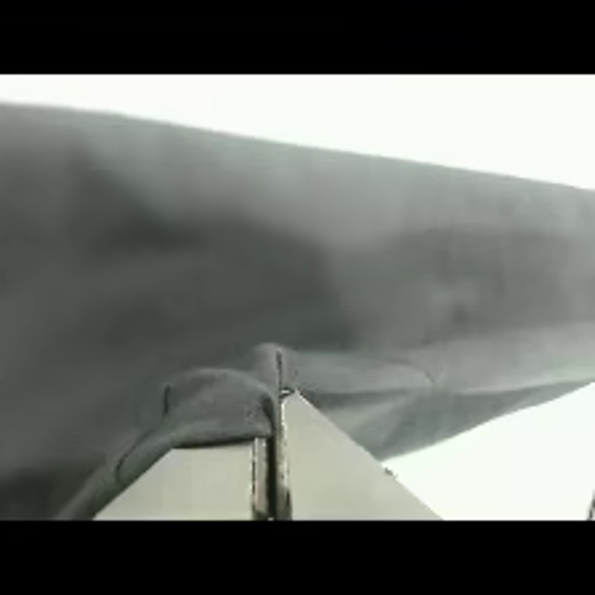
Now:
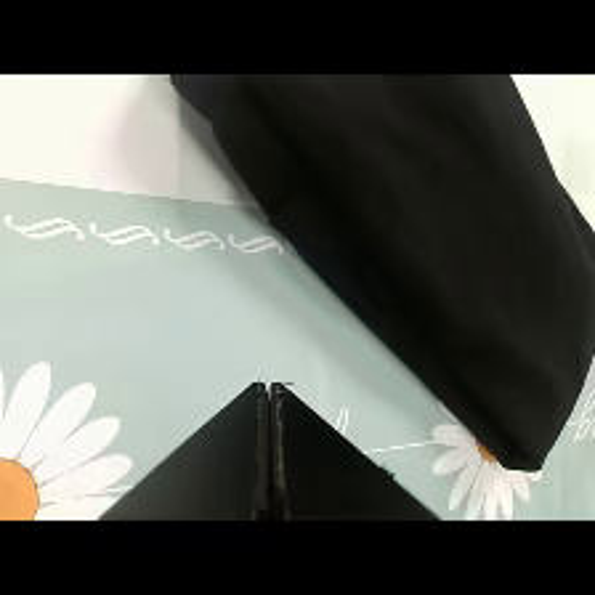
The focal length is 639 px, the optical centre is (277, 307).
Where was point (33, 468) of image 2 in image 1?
out of view
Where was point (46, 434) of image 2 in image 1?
out of view
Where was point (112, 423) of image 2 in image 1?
out of view
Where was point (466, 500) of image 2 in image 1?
out of view
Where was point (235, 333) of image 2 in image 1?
out of view
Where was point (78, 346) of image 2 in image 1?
out of view
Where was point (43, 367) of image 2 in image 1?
out of view
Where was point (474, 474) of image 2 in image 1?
out of view
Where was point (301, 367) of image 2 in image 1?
out of view
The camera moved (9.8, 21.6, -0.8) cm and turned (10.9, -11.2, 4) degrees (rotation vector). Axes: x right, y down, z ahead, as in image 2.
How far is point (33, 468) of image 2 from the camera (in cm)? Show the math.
In image 1: out of view, so can't triangulate
Estimated depth: about 26.8 cm
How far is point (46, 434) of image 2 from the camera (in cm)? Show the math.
In image 1: out of view, so can't triangulate
Estimated depth: about 27.1 cm
